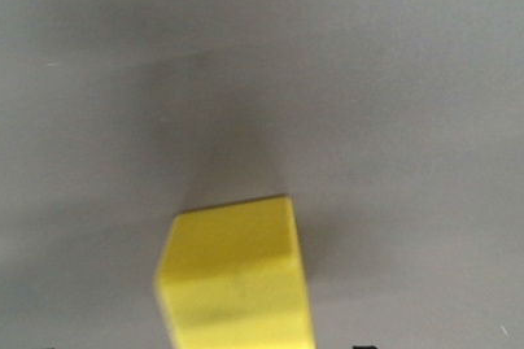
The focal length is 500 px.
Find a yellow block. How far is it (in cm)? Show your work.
Position in the image: (230, 286)
Edges: (162, 306), (305, 282)
Apparent size = √((305 − 162)² + (306 − 282)²) = 145 px
Physical size ≈ 4.9 cm
Distance = focal length × physical size ÷ apparent size = 500 × 4.9 ÷ 145 = 16.9 cm
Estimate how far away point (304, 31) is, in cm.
18.0
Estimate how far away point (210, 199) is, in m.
0.210
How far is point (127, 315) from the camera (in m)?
0.235
